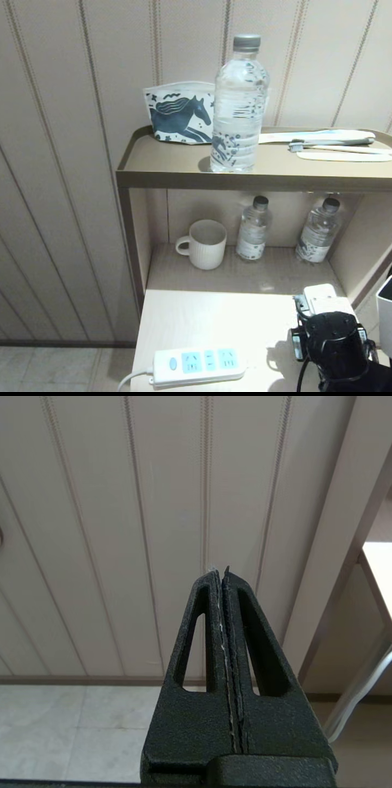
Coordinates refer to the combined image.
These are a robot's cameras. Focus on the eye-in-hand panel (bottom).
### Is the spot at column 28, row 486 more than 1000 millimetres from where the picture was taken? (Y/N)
N

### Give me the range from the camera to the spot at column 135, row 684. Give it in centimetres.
122.2 centimetres

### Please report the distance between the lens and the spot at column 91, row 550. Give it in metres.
0.749 metres

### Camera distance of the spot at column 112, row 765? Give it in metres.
1.069 metres

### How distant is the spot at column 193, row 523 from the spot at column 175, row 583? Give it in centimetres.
17.6 centimetres

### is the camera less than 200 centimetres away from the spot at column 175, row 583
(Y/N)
Y

